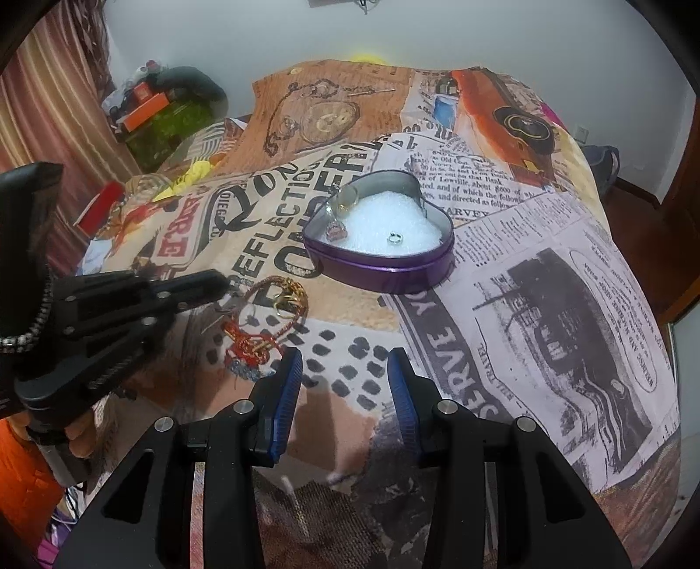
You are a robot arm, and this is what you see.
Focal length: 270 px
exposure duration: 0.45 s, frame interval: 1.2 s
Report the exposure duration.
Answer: 0.45 s
I'd like the distance from the camera to the cloth located at 546,263. Use inches.
Answer: around 6.2 inches
dist the cloth located at 546,263 to the purple heart-shaped tin located at 384,274 (inches)?
Answer: around 5.0 inches
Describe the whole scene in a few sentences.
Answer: A surface covered with newspaper-print fabric holds a purple heart-shaped tin filled with white granules, with small pieces of jewelry resting in it. A tangle of red and gold jewelry lies beside the tin, and a second black gripper reaches in from the left near a person's hand. Behind are a pale wall, a striped curtain on the left and a pile of assorted items.
Tell me how far it is between the surface at 230,174 and the surface at 372,93. Use inches.
Answer: around 13.2 inches
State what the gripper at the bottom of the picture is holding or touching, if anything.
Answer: Nothing; its jaws are open and empty.
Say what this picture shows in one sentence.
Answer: Two black grippers are near a tin of white granules and some jewelry on a surface covered in newspaper-print fabric.
The surface at 332,117 is it farther from camera than the purple heart-shaped tin located at 384,274?
Answer: yes
